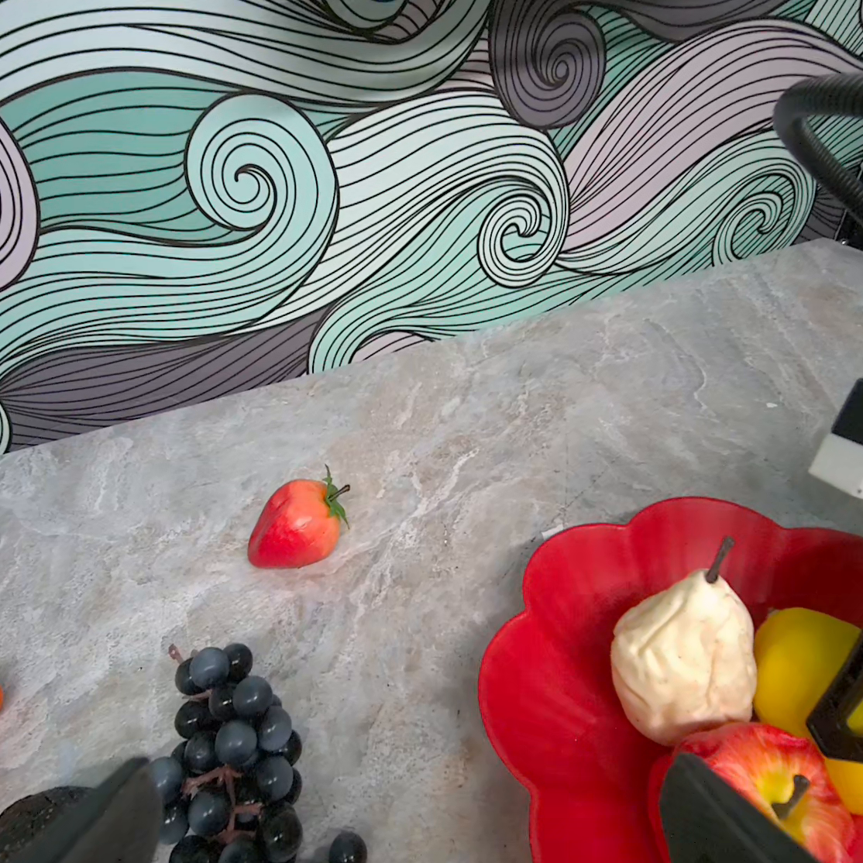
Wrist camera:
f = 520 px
Input: Is the red strawberry seen at x=298, y=527 leftward or rightward of the gripper?
A: right
B: left
Output: B: left
Input: how far ahead along the gripper direction is the red apple seen at x=768, y=763
A: 0.01 m
B: 0.03 m
C: 0.07 m
D: 0.02 m
Output: C: 0.07 m
Input: How far sideways must you move the gripper to be aligned with the red apple seen at x=768, y=763?
A: 0.14 m to the left
B: 0.14 m to the right
Output: B: 0.14 m to the right
